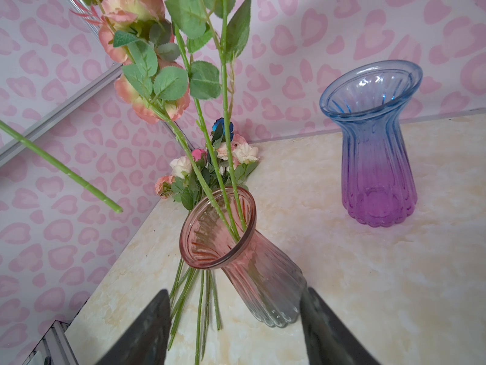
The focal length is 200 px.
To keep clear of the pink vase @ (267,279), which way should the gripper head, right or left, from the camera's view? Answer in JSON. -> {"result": "left"}
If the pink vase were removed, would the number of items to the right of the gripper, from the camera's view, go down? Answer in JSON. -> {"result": "yes"}
